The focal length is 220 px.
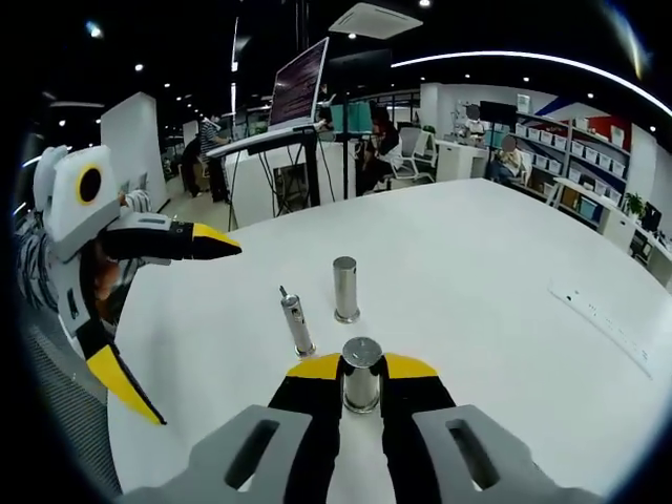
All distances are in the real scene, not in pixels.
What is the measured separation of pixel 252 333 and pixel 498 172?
13.015ft

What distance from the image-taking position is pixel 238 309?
8.85 inches

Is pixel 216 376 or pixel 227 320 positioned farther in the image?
pixel 227 320

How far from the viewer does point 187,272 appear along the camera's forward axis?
0.28m

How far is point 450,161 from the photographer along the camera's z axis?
2.83m

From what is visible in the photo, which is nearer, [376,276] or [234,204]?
[376,276]

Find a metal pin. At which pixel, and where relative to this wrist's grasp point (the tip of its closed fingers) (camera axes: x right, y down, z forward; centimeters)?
(359,383), offset (0.2, 0.8, -1.8)

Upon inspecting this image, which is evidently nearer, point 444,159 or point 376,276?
point 376,276

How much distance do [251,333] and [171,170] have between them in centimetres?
563.1

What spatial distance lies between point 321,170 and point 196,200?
2.85 metres

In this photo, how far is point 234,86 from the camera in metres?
3.45

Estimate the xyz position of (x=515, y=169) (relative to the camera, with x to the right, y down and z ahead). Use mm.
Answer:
(2816, -1487, 2794)

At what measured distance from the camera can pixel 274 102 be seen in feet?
1.96

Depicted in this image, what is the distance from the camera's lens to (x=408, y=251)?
0.32 m

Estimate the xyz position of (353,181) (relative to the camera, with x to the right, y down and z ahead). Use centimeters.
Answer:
(3.9, -75.4, 212.5)

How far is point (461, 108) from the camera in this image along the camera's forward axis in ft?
13.70

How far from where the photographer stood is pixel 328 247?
1.092ft

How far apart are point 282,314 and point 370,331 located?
9.1 cm
